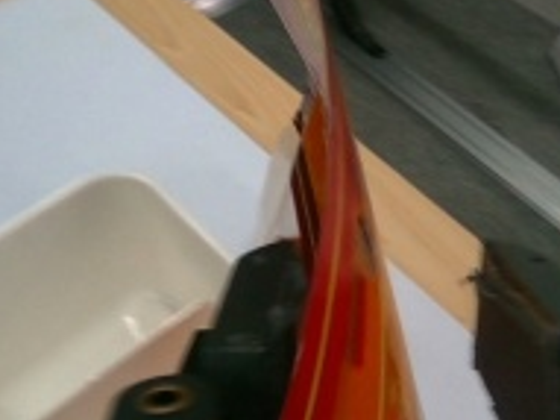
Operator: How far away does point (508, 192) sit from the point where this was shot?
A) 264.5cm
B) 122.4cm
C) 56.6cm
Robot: B
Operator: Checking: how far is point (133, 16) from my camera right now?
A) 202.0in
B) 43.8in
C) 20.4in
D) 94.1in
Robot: C
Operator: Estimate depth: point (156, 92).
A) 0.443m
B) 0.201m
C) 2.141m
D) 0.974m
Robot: A
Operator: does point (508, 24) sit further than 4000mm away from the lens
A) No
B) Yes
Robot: A
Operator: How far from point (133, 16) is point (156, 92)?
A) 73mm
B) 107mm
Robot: B
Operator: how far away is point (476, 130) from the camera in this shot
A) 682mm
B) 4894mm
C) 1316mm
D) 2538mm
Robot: C
